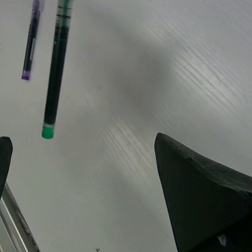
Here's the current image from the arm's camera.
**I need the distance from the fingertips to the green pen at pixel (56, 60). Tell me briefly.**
Roughly 6.0 cm.

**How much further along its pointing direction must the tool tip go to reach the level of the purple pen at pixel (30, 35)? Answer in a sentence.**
I'd say 22.0 cm.

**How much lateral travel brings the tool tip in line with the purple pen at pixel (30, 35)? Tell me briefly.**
Looks like 7.7 cm to the left.

